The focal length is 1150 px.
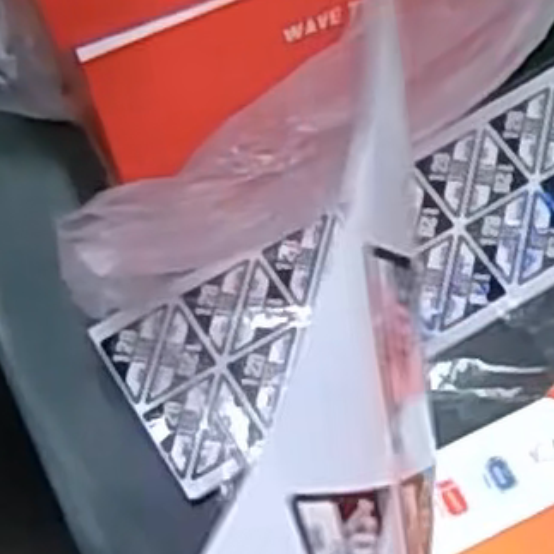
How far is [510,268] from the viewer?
468 mm

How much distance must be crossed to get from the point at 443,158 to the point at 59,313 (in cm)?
17.5

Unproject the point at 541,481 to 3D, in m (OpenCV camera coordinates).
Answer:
(0.073, 0.056, 0.313)

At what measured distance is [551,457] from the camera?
0.315 metres

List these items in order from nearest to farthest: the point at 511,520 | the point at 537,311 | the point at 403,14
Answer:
the point at 511,520, the point at 403,14, the point at 537,311

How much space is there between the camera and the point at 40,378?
1.563 ft

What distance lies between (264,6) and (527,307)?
0.157 meters

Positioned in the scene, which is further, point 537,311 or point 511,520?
point 537,311

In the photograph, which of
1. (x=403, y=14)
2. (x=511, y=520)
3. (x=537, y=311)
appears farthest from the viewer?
(x=537, y=311)

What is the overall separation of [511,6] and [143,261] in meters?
0.163

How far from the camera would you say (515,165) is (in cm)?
49.1

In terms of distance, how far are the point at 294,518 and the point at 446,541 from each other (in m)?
0.149

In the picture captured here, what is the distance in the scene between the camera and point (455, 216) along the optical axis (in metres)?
0.481

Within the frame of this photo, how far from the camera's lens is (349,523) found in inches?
7.20

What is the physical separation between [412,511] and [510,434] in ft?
0.383

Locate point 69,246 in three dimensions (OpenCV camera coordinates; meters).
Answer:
(-0.074, -0.011, 0.418)

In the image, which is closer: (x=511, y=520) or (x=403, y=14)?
(x=511, y=520)

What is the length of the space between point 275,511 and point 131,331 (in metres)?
0.306

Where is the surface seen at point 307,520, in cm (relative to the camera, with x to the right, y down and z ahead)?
(0.5, 3.7, 17.2)

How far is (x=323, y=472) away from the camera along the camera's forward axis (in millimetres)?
172

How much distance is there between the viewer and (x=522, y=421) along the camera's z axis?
321mm

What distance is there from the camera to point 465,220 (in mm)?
480
